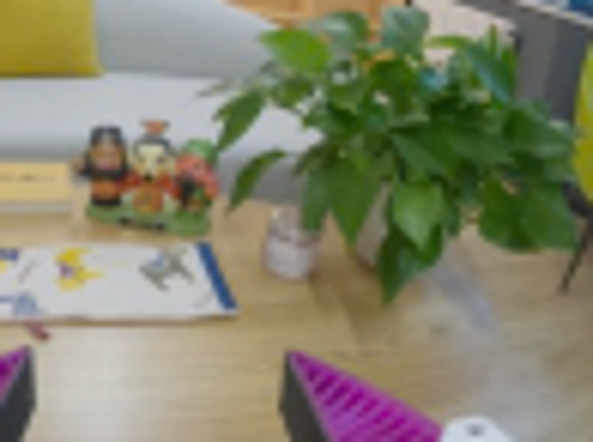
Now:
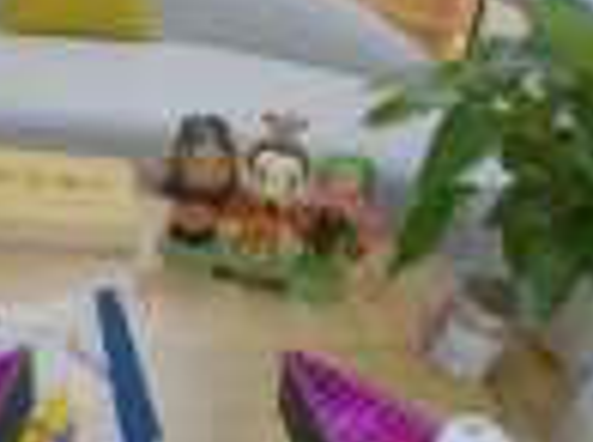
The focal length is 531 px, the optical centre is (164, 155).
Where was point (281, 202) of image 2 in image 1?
[154, 175]
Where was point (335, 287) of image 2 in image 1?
[198, 226]
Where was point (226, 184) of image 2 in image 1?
[120, 167]
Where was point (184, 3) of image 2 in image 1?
[120, 39]
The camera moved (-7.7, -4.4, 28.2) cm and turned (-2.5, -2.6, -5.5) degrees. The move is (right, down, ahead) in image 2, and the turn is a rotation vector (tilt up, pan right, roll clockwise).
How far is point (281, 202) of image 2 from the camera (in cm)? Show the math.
Same point in image 1: (154, 175)
Lens distortion: small
Without the rotation = (154, 175) rotated by (2.5, 2.6, 5.5) degrees = (177, 152)
Disparity in x = 177 - 281 = -104 px
Pixels from centre = 177 - 164 = 13 px
Depth = (focal length · move right - pixels from centre · move ahead) / disparity = (531 · (-7.7) - 13 · 28.2) / (-104) = (-4088.7 - 366.6) / (-104) = -4455.3 / (-104) = 42.8 cm
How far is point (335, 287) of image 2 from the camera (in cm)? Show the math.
Same point in image 1: (198, 226)
Lens distortion: too large to triangulate
Depth ≈ 44.6 cm
